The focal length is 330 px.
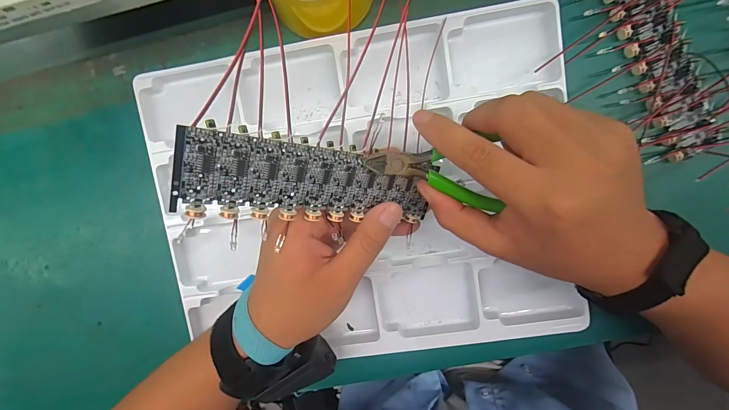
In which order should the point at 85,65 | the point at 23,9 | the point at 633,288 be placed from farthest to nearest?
1. the point at 85,65
2. the point at 23,9
3. the point at 633,288

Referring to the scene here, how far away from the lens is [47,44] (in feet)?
1.18

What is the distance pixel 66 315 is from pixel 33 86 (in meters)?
0.23

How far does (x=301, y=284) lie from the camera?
0.681 ft

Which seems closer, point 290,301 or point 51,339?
point 290,301

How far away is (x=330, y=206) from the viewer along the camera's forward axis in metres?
0.20

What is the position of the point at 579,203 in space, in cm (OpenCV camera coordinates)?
(10.4, -0.1, 16.1)

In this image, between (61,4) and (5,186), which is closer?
(61,4)

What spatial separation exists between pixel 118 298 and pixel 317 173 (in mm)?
279

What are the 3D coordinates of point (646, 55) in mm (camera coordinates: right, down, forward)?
(228, -121, 271)

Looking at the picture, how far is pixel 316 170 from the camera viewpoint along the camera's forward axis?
19.1cm

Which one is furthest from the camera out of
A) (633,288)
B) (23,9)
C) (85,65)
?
(85,65)

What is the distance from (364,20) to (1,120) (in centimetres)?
35.6

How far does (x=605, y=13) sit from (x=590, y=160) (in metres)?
0.20

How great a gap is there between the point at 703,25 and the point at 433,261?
0.28 metres

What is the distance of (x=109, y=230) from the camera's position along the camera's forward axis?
323 mm

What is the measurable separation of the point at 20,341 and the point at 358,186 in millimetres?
404

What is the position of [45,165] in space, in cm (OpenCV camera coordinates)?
(-30.5, -3.8, 32.0)

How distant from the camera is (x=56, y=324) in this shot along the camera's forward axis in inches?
13.41

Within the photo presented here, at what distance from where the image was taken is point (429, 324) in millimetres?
311

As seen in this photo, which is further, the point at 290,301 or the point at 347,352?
the point at 347,352

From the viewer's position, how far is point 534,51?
278 mm

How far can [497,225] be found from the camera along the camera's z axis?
8.07 inches
